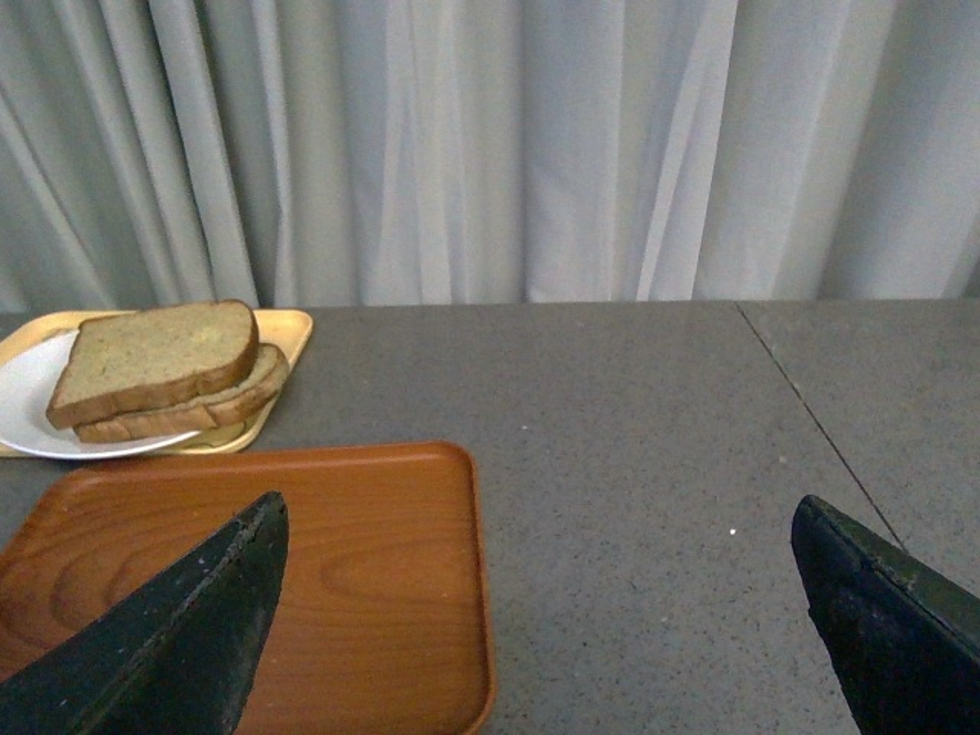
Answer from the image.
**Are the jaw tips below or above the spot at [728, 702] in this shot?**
above

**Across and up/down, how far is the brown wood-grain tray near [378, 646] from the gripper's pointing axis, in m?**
left 0.071 m, down 0.231 m

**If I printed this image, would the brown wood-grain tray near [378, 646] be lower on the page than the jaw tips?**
yes

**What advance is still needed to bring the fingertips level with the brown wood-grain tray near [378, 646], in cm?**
around 14.1 cm

